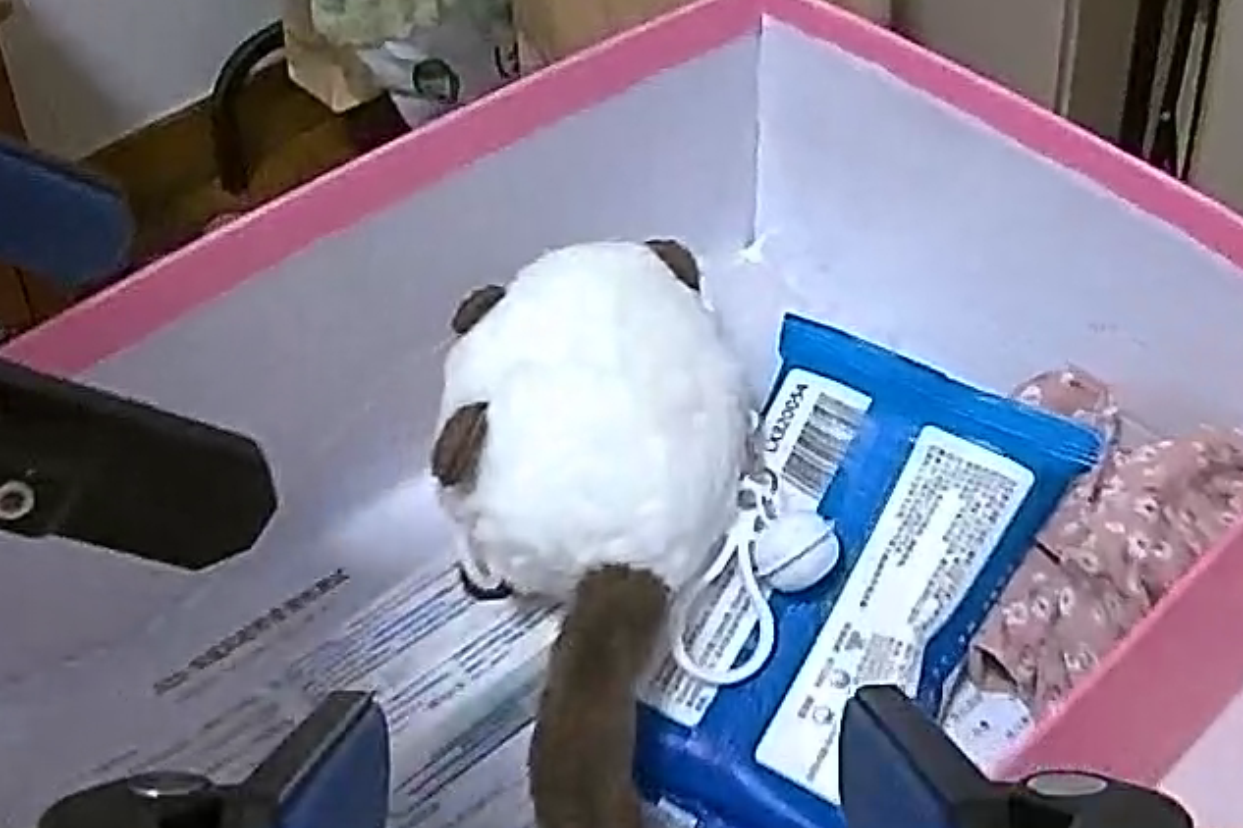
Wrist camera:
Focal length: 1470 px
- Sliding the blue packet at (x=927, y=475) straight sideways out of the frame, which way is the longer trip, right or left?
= left
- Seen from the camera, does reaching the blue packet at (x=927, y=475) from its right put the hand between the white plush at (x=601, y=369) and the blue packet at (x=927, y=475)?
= no
